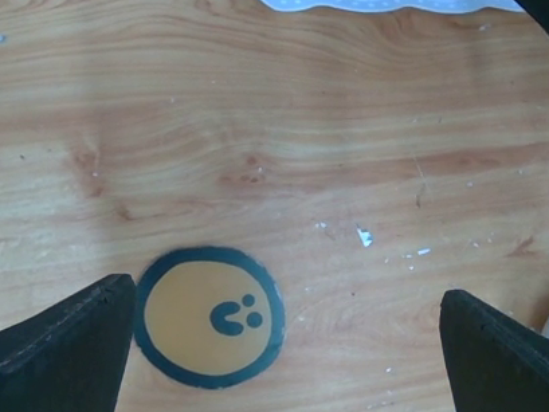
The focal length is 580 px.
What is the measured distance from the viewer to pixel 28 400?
0.296 feet

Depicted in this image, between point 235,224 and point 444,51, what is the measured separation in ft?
0.573

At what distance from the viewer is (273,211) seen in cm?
34.5

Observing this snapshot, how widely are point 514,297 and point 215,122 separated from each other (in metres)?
0.231

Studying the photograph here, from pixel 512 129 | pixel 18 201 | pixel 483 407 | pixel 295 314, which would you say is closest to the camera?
pixel 483 407

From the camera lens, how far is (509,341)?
102 millimetres

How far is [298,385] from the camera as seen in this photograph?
13.80 inches

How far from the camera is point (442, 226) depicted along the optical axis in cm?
37.3

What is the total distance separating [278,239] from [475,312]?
0.752ft

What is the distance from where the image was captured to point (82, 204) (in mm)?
319

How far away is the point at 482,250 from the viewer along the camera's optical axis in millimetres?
380

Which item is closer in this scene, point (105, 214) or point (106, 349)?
point (106, 349)

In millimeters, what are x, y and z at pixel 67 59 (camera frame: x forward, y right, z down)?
(317, -111, -79)

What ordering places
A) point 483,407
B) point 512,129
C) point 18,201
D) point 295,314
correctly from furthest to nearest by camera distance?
point 512,129 → point 295,314 → point 18,201 → point 483,407

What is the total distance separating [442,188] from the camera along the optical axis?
14.66 inches

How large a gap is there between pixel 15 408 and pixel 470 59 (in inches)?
14.05

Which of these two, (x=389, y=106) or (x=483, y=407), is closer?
(x=483, y=407)

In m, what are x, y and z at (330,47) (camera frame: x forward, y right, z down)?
(0.353, 0.034, -0.095)

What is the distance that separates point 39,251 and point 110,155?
0.212 ft

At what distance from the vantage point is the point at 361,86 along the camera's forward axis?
0.358 metres

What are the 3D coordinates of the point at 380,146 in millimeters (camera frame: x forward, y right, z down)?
(361, 66, -37)

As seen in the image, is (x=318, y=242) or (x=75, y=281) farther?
(x=318, y=242)

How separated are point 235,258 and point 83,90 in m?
0.125
